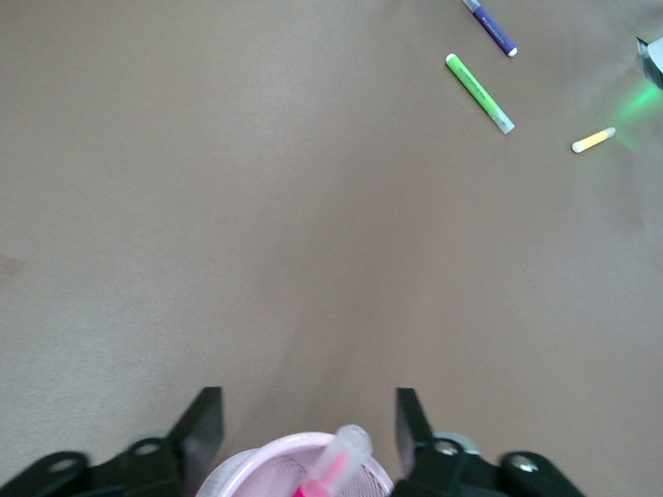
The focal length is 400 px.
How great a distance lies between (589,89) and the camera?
2.296 feet

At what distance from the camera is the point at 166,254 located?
0.279 meters

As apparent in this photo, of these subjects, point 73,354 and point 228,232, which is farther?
point 228,232

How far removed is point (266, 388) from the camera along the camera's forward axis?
0.875 ft

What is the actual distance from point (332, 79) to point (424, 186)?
0.507ft

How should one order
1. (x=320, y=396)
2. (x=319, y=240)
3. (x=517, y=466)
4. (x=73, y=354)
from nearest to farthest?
1. (x=517, y=466)
2. (x=73, y=354)
3. (x=320, y=396)
4. (x=319, y=240)

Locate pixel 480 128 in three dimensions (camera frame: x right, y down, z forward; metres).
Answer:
(0.184, -0.157, 0.506)

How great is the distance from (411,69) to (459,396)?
15.41 inches

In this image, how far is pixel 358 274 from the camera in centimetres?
33.6

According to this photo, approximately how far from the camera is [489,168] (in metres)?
0.477

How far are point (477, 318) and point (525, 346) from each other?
58 millimetres

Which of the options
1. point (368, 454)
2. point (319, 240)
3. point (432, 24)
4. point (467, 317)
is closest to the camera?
point (368, 454)

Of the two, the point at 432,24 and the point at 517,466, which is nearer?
the point at 517,466

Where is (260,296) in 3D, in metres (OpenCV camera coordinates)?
(-0.054, 0.032, 0.293)

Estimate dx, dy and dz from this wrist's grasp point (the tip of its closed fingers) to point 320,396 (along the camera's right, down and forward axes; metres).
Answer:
(0.001, 0.037, 0.115)

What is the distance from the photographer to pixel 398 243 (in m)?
0.368

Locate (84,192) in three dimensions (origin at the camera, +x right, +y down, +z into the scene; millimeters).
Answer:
(-173, -42, 275)

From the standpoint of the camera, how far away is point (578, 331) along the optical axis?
1.361 ft

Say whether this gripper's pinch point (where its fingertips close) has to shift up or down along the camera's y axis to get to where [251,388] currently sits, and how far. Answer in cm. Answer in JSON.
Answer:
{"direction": "down", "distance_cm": 2.7}

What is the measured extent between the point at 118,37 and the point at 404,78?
311 millimetres

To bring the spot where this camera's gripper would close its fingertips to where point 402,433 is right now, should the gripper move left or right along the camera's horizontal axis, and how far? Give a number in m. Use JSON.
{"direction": "right", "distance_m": 0.034}

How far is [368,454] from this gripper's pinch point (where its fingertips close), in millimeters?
40

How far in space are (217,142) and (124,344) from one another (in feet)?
0.586

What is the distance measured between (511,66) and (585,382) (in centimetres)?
47.4

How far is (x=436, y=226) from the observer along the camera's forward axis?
0.398 meters

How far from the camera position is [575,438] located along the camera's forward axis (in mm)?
352

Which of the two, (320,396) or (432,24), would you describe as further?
(432,24)
